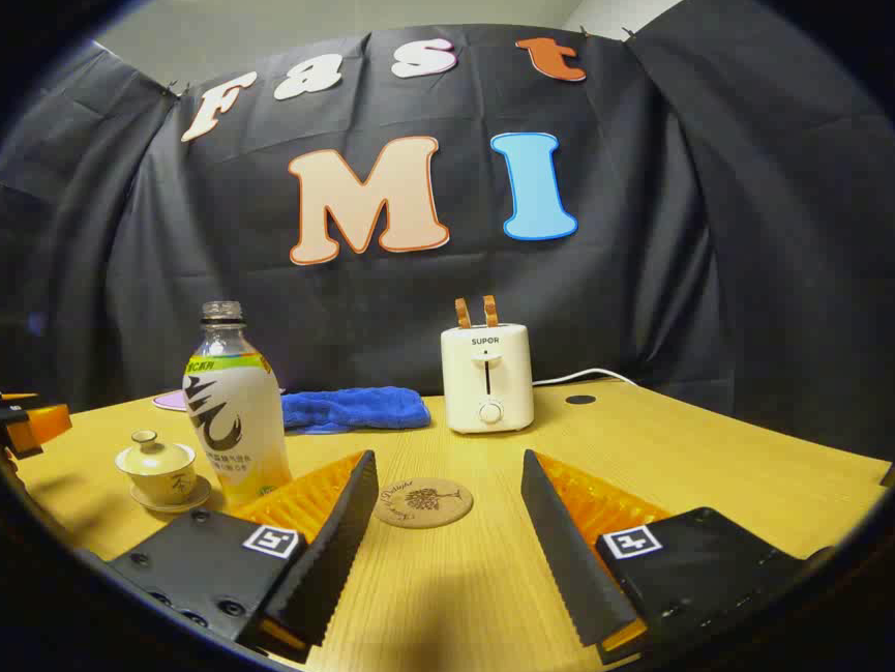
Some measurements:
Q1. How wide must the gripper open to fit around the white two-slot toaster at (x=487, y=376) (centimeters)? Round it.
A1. The white two-slot toaster at (x=487, y=376): about 13 cm.

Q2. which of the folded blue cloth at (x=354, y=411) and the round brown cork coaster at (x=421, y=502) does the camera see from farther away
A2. The folded blue cloth, I'd say.

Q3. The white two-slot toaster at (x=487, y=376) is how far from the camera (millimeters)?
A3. Approximately 461 mm.

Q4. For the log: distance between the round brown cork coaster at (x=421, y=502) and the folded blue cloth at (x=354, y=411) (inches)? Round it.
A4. ~11 in

